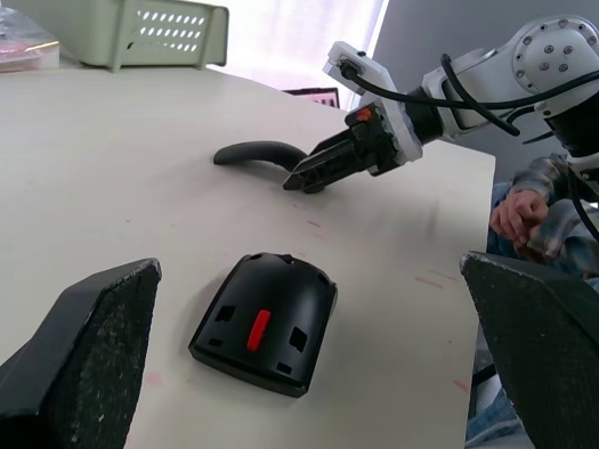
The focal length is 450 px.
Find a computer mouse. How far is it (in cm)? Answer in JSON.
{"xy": [260, 333], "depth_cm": 20.6}
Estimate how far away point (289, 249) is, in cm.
32.3
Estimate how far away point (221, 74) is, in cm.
91.1
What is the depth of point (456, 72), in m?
0.355
